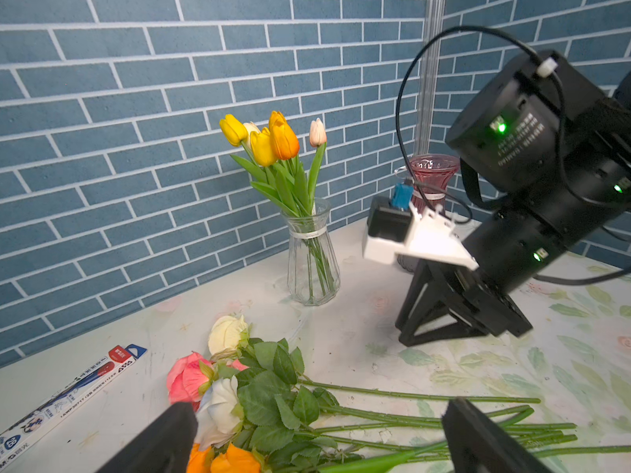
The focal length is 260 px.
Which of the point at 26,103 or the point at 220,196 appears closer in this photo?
the point at 26,103

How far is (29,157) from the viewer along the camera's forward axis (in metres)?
0.425

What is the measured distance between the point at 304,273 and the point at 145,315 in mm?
344

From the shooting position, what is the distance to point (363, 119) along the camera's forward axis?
0.756 meters

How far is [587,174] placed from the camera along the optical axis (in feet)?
0.572

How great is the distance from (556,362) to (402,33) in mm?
780

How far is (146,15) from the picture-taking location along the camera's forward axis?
0.448 meters

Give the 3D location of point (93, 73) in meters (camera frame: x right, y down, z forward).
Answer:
(-0.347, -0.238, 0.436)

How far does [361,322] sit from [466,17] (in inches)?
29.07

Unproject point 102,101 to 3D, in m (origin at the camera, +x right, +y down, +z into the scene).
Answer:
(-0.348, -0.205, 0.453)

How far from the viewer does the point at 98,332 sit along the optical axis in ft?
1.680

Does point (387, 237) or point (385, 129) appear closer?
point (387, 237)

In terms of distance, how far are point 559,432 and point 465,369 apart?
0.110 meters

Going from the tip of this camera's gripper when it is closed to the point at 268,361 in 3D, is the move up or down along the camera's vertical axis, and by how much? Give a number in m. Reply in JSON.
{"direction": "down", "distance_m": 0.108}

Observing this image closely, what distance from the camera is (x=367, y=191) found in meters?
0.855

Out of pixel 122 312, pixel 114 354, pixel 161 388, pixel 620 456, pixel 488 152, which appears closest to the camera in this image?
pixel 488 152

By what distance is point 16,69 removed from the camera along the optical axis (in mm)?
391

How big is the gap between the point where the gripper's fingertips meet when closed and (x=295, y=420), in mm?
252

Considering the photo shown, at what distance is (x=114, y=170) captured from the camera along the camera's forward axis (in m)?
0.490

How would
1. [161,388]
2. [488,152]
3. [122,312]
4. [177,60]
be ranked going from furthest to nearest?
[122,312], [177,60], [161,388], [488,152]

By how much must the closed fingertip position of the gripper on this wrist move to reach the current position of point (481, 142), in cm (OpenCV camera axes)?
(10.9, -11.4, 8.7)

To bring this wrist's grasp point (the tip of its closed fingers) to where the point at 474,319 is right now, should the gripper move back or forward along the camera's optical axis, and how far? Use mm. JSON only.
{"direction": "forward", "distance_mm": 121}

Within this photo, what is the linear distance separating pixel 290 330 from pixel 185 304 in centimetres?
25.0

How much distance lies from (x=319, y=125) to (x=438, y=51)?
513 millimetres

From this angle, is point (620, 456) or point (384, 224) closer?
point (384, 224)

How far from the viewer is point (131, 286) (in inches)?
22.31

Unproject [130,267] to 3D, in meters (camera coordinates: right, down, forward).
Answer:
(-0.384, 0.061, 0.554)
